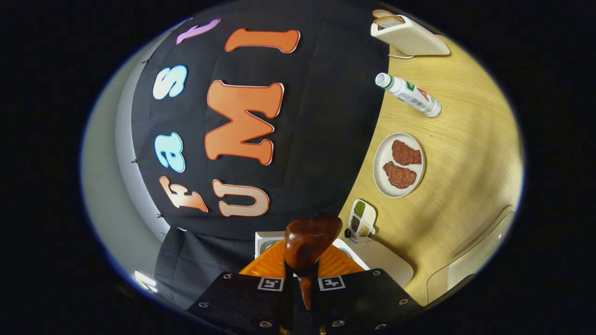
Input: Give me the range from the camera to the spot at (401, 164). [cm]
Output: Around 38 cm.
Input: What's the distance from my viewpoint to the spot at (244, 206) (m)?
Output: The camera is 0.77 m from the spot at (244, 206).
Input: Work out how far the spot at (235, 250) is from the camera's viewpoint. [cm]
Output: I'd say 93 cm.
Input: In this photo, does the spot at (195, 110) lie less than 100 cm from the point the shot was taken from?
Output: Yes
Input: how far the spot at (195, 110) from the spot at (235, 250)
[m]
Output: That's roughly 1.10 m.
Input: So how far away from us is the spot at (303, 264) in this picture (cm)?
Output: About 8 cm.
